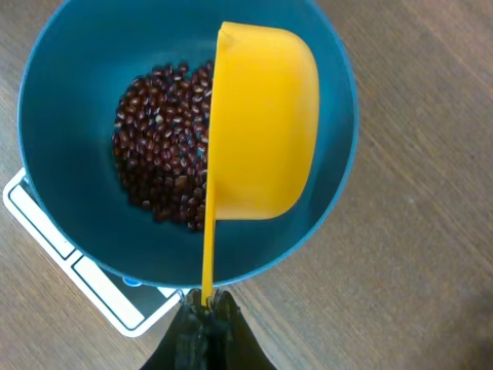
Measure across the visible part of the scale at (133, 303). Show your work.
True size ≈ 15.1 cm
Edge pixels: (3, 199), (161, 317)
Size in pixels = √((161 - 3)² + (317 - 199)²) = 197 px
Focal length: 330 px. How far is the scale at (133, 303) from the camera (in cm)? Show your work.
Depth = focal length × true size / size in pixels = 330 × 15.1 / 197 = 25.3 cm
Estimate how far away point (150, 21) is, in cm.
20.1
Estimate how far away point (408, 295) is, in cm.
26.1
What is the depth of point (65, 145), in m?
0.19
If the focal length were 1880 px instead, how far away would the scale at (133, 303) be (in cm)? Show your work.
Depth = focal length × true size / size in pixels = 1880 × 15.1 / 197 = 144.1 cm
